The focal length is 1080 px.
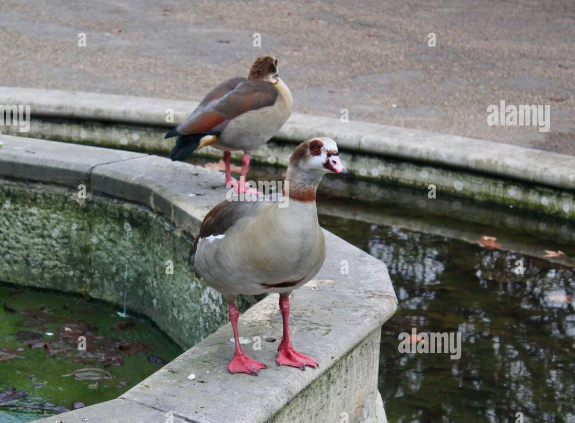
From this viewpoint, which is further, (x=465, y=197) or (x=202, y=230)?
(x=465, y=197)

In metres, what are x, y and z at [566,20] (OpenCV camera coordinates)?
(3.71, -2.53, 14.53)

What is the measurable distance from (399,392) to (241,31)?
837 centimetres

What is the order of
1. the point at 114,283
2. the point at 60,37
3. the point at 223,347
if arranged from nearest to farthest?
the point at 223,347
the point at 114,283
the point at 60,37

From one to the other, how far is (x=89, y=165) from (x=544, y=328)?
8.74 feet

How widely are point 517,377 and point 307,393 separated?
1879 mm

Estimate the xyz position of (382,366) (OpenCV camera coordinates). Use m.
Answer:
(0.49, 0.80, 5.59)

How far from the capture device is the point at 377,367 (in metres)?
4.59

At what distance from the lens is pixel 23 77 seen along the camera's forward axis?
10.6 meters

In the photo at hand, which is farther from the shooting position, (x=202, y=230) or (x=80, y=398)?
(x=80, y=398)

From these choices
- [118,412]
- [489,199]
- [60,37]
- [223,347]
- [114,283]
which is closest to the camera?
[118,412]

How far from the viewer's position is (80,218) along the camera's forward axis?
5.97m

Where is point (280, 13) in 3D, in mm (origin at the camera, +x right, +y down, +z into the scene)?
(-88, -2591, 14186)

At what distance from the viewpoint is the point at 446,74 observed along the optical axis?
11.4 metres

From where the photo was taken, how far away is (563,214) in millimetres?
7500

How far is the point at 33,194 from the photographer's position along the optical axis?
5.98 metres

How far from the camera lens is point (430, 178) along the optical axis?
26.2ft

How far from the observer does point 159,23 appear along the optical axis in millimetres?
13354

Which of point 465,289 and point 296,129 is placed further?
point 296,129

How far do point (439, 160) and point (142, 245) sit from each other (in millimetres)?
2810

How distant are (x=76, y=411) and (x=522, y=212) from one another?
15.4 ft

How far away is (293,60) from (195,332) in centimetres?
675

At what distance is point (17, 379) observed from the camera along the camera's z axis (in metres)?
5.16
